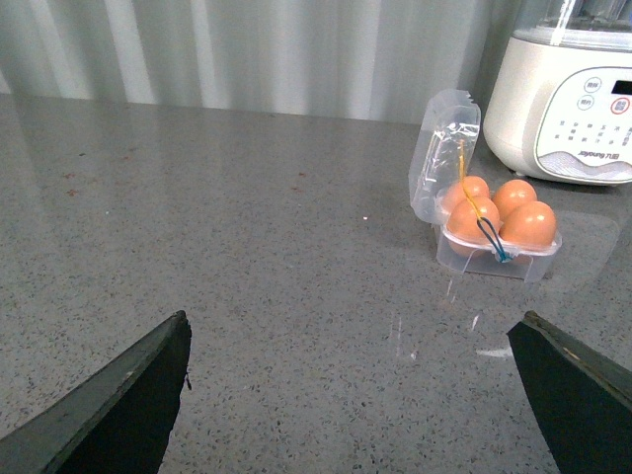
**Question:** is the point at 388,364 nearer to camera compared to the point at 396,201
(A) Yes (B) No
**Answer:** A

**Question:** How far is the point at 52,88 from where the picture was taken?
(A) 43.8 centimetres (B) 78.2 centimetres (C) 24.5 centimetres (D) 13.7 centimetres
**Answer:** B

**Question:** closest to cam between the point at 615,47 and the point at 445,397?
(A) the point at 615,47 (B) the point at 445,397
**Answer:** B

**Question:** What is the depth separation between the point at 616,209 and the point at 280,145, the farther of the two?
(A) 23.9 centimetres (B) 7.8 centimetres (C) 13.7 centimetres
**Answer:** C

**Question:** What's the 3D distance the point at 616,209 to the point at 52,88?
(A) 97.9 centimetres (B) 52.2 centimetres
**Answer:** A

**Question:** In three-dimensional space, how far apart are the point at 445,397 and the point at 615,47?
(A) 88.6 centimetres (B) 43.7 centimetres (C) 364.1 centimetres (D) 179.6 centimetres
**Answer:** B

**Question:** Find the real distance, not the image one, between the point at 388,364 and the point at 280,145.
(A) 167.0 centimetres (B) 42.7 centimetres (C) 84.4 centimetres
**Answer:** B

